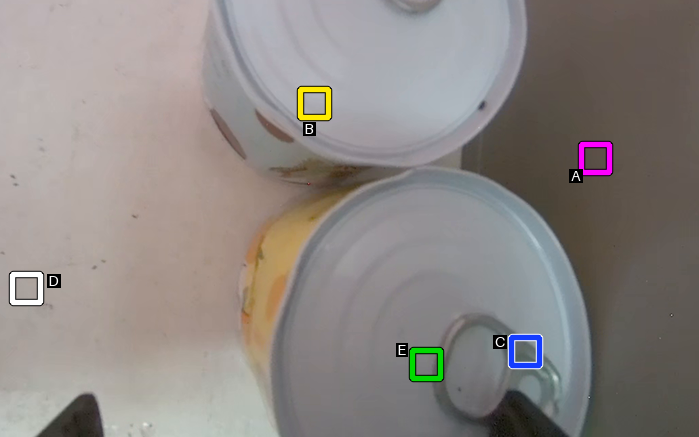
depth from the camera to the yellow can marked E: 10.4cm
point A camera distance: 12.4cm
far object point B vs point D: point D
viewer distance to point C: 11.1cm
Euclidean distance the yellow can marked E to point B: 5.7cm
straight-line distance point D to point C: 13.5cm
